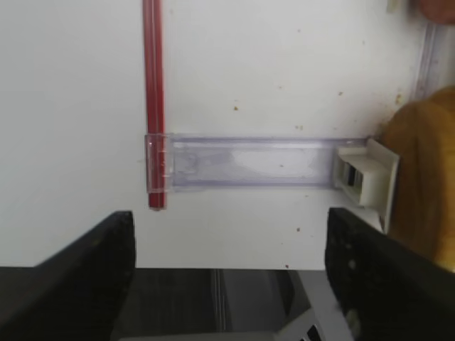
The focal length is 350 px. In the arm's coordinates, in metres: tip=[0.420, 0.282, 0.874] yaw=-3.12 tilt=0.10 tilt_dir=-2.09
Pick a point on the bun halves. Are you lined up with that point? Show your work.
Bun halves: at (426, 192)
Spot straight below the gripper: (219, 148)
Gap right in the image ≈ 0.090 m
Gap up in the image ≈ 0.000 m
Image right, in the arm's axes = (cos(yaw), sin(yaw)) = (cos(-3.12), sin(-3.12)) = (-1.000, -0.022)
Image up, in the arm's axes = (-sin(yaw), cos(yaw)) = (0.022, -1.000)
Move = gap right × image right + gap up × image up = 0.090 × (-1.000, -0.022) + 0.000 × (0.022, -1.000) = (-0.090, -0.002) m
New position = tip + move = (0.420, 0.282) + (-0.090, -0.002) = (0.330, 0.280) m
Length of the move = √((-0.090)² + (-0.002)²) = 0.090 m
Lined up (within 0.02 m)? 0.090 ≥ 0.02, so no
